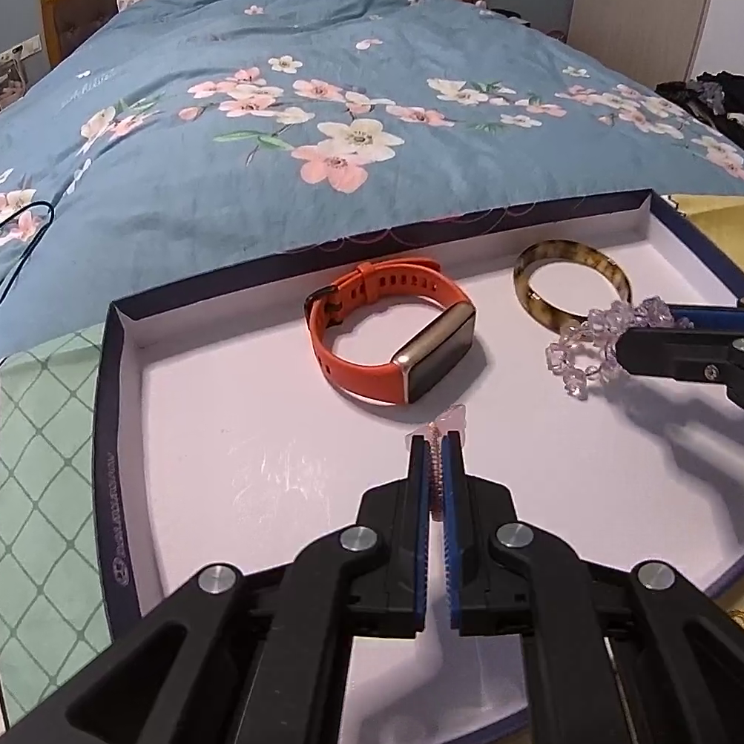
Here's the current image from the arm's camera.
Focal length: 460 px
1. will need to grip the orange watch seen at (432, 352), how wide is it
6.5 centimeters
